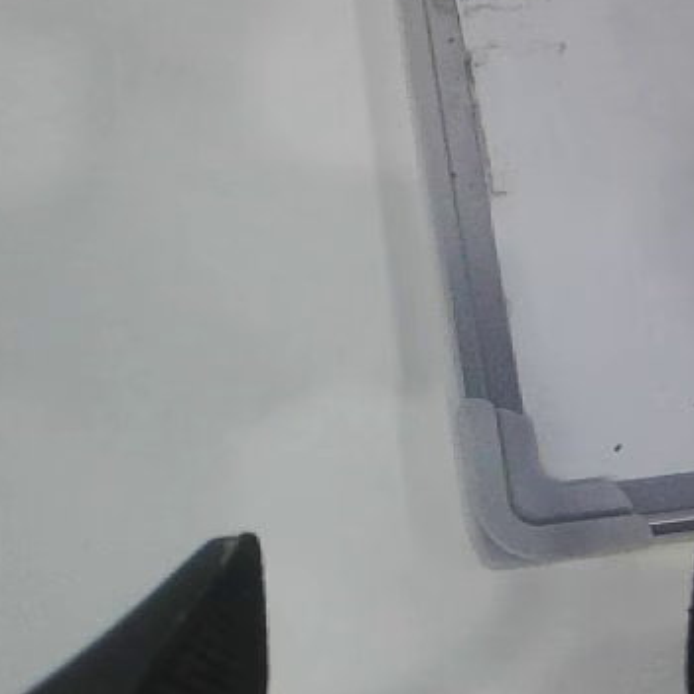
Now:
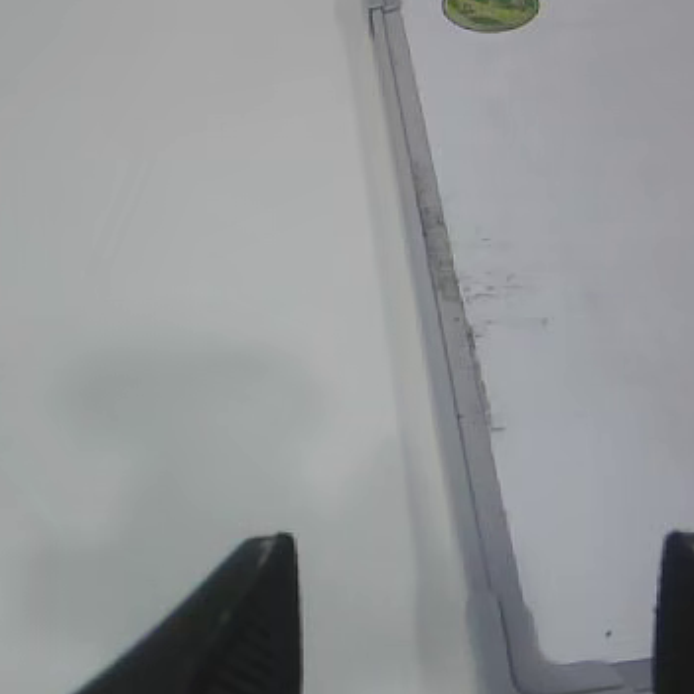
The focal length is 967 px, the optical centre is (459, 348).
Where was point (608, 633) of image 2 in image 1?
[617, 448]
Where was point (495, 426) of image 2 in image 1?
[497, 190]
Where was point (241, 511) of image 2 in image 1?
[191, 287]
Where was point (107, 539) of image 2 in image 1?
[31, 316]
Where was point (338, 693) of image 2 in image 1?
[313, 503]
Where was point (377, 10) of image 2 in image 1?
out of view
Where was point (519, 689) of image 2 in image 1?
[517, 510]
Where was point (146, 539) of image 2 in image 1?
[79, 317]
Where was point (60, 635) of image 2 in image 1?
out of view
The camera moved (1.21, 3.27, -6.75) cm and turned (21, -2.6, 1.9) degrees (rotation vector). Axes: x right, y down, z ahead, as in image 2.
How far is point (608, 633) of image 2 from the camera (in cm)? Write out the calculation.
In image 1: (617, 448)
Lens distortion: small
Corrected for the turn = (617, 448) rotated by (-21, 2.6, -1.9) degrees = (694, 834)
Parallax in y = 834 − 633 = 201 px
Pixels from centre = 834 − 348 = 486 px
Depth = (focal length × move down − pixels from centre × move ahead) ÷ parallax = (967 × 3.27 − 486 × (-6.75)) ÷ 201 = (3162.09 − (-3280.5)) ÷ 201 = 6442.59 ÷ 201 = 32.1 cm
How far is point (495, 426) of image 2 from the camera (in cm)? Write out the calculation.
In image 1: (497, 190)
Lens distortion: small
Corrected for the turn = (497, 190) rotated by (-21, 2.6, -1.9) degrees = (543, 547)
Parallax in y = 547 − 426 = 121 px
Pixels from centre = 547 − 348 = 199 px
Depth = (focal length × move down − pixels from centre × move ahead) ÷ parallax = (967 × 3.27 − 199 × (-6.75)) ÷ 121 = (3162.09 − (-1343.25)) ÷ 121 = 4505.34 ÷ 121 = 37.2 cm
